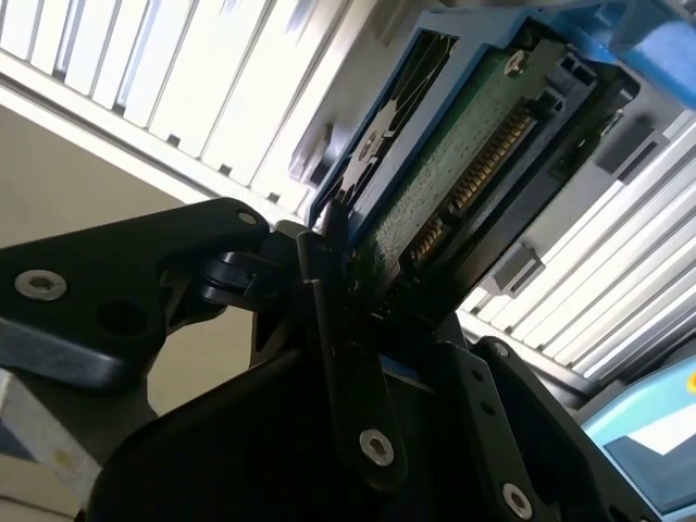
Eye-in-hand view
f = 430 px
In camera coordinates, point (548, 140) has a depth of 87 mm.
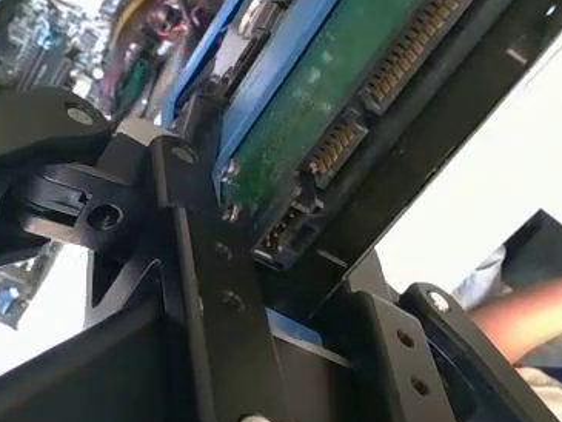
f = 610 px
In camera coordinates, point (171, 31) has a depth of 447 mm.
